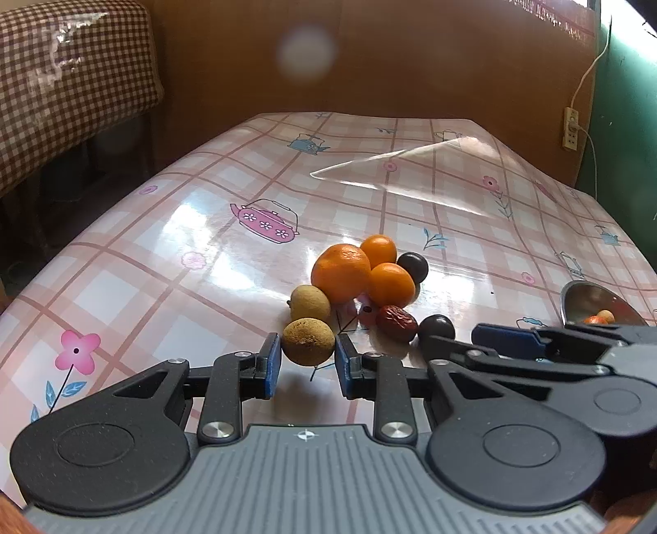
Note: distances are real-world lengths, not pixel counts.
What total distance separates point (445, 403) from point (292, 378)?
95mm

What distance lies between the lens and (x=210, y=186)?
271mm

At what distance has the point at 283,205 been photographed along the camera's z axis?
0.927 feet

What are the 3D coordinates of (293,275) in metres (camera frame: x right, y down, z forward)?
(-0.013, 0.005, 0.210)

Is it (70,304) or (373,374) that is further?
(70,304)

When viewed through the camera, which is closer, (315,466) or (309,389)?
(315,466)

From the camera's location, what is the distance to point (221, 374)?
88 mm

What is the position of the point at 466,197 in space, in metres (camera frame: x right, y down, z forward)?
(0.188, -0.086, 0.332)

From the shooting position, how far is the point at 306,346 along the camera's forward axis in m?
0.13

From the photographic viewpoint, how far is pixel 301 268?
0.711 ft

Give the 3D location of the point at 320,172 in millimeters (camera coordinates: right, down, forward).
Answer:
(9, -110, 342)

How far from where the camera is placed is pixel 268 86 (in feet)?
2.63

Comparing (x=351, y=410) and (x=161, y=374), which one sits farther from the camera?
(x=351, y=410)

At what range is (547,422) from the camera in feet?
0.16

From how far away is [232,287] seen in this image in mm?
191

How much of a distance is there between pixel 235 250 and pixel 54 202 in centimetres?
87.9

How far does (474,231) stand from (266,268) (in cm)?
22.0

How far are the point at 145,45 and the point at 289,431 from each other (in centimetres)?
105.6

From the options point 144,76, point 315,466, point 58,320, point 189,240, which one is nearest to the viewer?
point 315,466

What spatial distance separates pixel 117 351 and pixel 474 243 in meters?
0.30

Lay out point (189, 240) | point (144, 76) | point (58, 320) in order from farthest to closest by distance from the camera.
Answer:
point (144, 76)
point (189, 240)
point (58, 320)

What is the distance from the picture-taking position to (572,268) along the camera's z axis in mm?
265

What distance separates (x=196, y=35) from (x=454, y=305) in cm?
104.3
